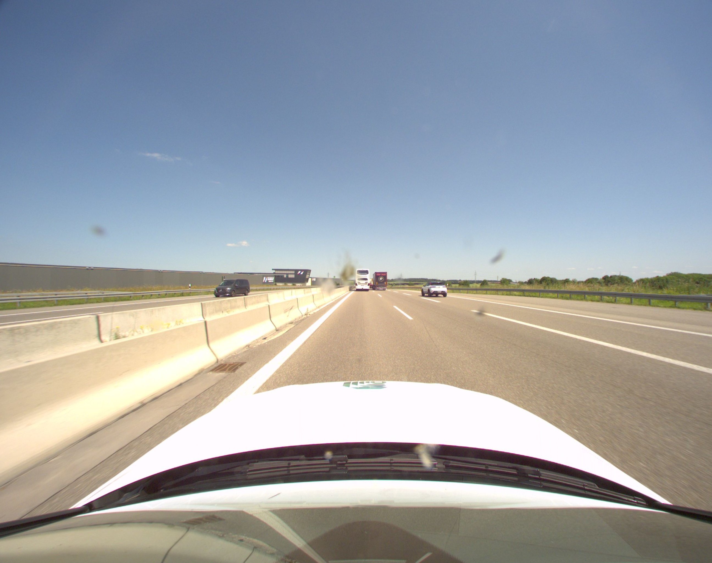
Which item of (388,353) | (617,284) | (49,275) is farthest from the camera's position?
(49,275)

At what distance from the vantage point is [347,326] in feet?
30.2

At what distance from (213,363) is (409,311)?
393 inches

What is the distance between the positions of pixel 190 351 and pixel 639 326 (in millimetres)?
12564

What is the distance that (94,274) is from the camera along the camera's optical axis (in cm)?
6467

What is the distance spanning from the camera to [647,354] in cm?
534

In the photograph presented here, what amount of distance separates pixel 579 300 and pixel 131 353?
25.0 m

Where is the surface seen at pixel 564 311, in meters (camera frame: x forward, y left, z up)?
(12.61, -9.63, -1.49)

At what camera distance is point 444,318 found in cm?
1104

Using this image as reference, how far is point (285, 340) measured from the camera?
7.03 meters

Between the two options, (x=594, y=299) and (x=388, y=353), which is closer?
(x=388, y=353)

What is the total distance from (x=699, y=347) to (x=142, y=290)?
1675 inches

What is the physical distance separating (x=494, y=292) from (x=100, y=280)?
288ft

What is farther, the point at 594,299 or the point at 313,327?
the point at 594,299

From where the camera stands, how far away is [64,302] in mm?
21513

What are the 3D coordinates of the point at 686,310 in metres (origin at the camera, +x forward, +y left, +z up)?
(12.67, -15.47, -1.44)

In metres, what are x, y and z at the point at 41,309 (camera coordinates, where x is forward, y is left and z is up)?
(16.23, 19.50, -1.79)

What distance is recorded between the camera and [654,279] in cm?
2100

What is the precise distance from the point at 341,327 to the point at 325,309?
5.85m

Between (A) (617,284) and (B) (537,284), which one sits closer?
(A) (617,284)

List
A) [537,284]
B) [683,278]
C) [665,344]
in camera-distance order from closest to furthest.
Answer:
[665,344] < [683,278] < [537,284]

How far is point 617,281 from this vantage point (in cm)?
2374

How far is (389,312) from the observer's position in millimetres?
13417
